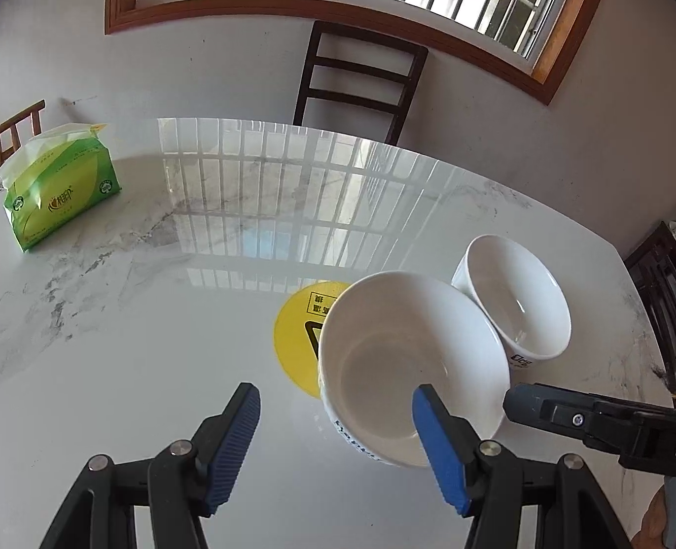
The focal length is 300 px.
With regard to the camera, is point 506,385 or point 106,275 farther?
point 106,275

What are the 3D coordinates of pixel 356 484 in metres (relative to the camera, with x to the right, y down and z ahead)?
(0.012, 0.127, 0.152)

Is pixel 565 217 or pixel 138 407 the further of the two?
pixel 565 217

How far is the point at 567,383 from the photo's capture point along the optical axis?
23.4 centimetres

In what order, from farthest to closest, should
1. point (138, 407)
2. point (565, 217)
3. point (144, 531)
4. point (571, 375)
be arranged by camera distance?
point (565, 217) → point (571, 375) → point (138, 407) → point (144, 531)

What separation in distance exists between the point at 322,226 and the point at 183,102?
0.904 metres

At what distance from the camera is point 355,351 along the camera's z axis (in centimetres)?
18.2

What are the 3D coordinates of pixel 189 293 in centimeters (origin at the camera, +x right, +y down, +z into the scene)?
(-11.2, 1.2, 20.9)

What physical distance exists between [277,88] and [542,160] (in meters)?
1.052

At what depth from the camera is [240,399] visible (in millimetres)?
92

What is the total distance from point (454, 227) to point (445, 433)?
294 mm

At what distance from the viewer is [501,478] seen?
0.056 m

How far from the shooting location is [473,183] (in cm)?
42.5

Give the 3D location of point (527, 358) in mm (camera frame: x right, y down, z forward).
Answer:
(129, 53, 171)

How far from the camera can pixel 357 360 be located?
0.182 meters

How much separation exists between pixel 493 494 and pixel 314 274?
0.685ft

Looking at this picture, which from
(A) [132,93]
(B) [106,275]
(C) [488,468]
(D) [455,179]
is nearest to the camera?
(C) [488,468]

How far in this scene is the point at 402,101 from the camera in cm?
83.7

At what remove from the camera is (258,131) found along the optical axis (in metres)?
0.378

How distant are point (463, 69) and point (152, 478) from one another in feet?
3.626

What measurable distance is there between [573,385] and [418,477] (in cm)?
21.3

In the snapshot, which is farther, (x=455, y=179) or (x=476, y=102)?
(x=476, y=102)

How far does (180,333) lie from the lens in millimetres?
188
